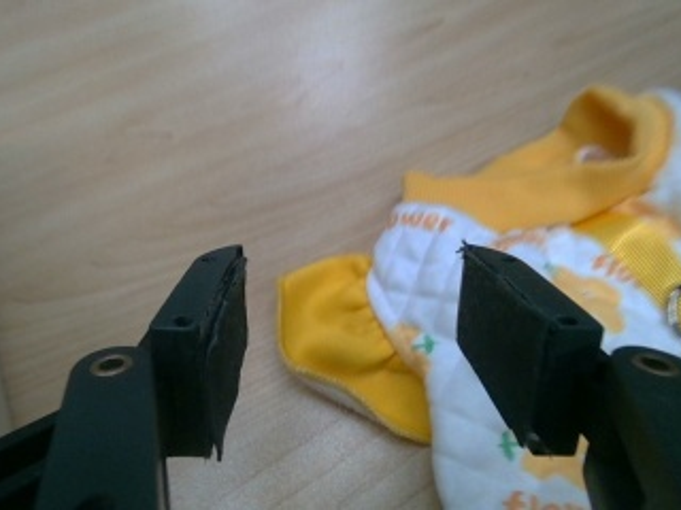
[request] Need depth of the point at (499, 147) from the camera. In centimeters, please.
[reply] Approximately 21.7cm.
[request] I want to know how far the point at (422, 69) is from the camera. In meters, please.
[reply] Approximately 0.247m.
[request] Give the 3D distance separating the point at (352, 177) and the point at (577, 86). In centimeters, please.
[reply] Approximately 13.2cm.
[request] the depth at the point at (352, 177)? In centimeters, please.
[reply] Approximately 20.5cm.
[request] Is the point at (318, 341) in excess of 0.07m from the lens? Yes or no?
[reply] Yes.
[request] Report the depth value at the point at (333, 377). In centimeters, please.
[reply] Approximately 14.8cm.
